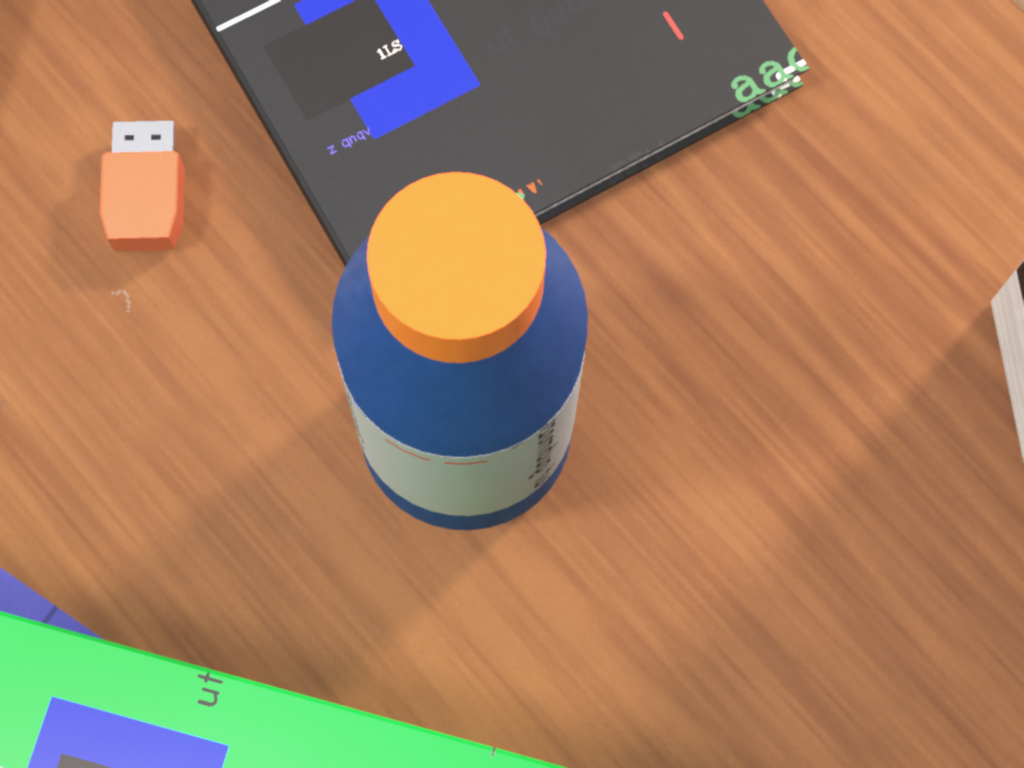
1. Give the depth of the plug at (142, 187) relative to the camera.
around 41.3 centimetres
2. What is the depth value of the bottle at (461, 351)?
around 30.7 centimetres
3. Determine whether the spot at pixel (604, 155) is positioned at a distance of less than 30 centimetres from the camera. Reply YES or NO.
NO
4. Measure the plug at (142, 187) to the spot at pixel (1007, 337), straight line.
around 19.9 centimetres
5. Say whether the spot at pixel (571, 322) is located less than 60 centimetres from the camera that shot this. Reply YES or NO.
YES
6. From the camera, how far is the spot at pixel (239, 714)?
around 33.3 centimetres
7. Check whether the distance from the camera to the spot at pixel (182, 648) exceeds 100 centimetres. Reply YES or NO.
NO
8. The spot at pixel (913, 6) from the bottle at (461, 351), distance?
around 19.1 centimetres
